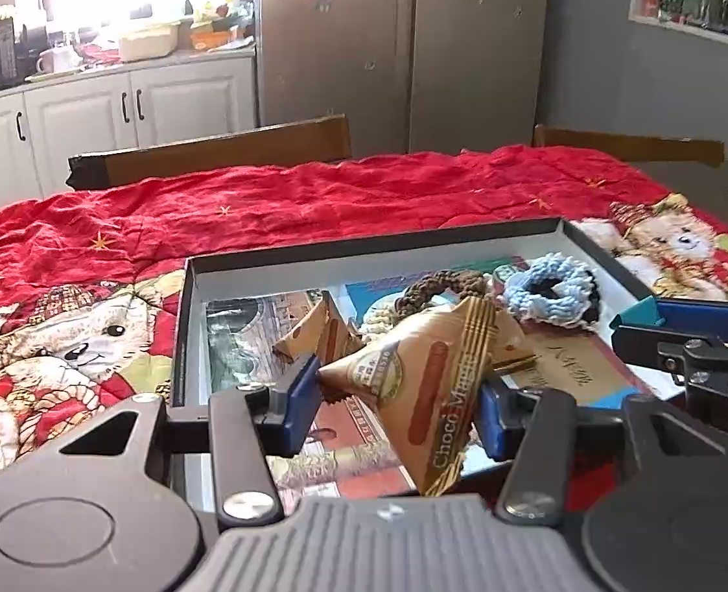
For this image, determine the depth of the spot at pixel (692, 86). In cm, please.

Approximately 91.8cm

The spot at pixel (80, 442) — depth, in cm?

Approximately 7.9cm

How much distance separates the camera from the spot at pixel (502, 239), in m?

Approximately 0.397m

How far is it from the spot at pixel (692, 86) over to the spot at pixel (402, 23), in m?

Approximately 0.833m

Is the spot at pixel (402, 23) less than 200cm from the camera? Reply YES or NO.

YES

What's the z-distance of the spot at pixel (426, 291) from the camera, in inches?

Approximately 12.6in

